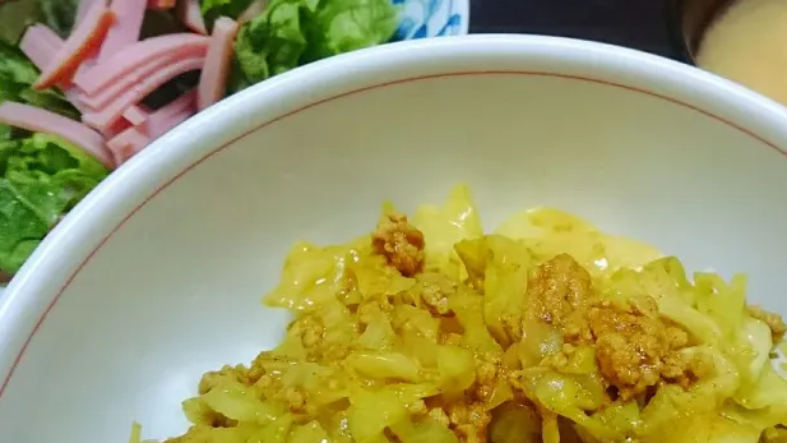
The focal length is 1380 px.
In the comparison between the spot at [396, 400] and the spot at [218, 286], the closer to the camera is the spot at [396, 400].
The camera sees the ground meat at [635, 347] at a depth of 24.3 cm.
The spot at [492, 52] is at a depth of 26.5 cm.
